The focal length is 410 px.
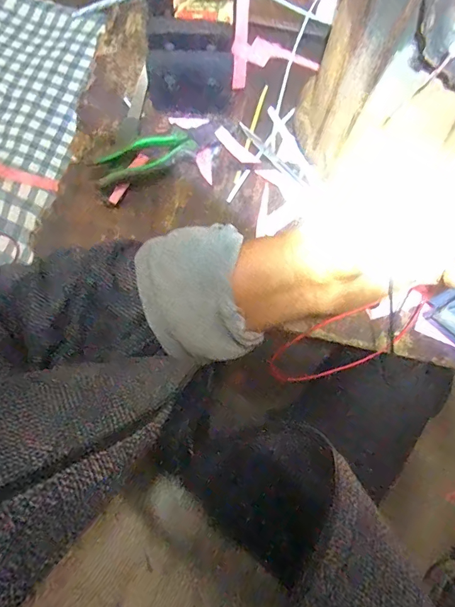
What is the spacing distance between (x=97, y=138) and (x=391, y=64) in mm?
358

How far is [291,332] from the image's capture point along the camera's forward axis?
19.01 inches

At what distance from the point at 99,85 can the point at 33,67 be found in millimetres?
336

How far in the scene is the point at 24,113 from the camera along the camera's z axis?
2.416ft

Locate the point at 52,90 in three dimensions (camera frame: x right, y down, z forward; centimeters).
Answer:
(-31.7, -38.7, 74.1)

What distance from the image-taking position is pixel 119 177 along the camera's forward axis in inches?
19.44

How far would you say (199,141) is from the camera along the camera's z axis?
0.511m

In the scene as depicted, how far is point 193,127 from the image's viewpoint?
1.692ft

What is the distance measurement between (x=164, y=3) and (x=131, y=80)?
3.90 inches

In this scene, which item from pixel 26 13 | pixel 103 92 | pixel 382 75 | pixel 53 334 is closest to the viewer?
pixel 53 334

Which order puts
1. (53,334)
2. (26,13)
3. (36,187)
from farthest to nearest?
(26,13) > (36,187) > (53,334)

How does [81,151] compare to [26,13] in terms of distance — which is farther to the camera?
[26,13]

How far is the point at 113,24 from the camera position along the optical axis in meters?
0.551

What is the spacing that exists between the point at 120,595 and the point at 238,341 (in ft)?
0.514

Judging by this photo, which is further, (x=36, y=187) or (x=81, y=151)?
(x=36, y=187)

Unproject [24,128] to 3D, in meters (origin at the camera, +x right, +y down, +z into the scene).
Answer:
(-0.363, -0.312, 0.731)

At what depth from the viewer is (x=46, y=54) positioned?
0.759 m

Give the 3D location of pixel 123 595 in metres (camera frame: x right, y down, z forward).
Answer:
(-0.048, 0.136, 0.193)

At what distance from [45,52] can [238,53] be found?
0.428 m

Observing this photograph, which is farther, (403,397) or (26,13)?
(26,13)

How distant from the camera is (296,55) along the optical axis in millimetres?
551

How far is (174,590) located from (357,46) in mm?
433

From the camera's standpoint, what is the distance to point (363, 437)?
1.766ft
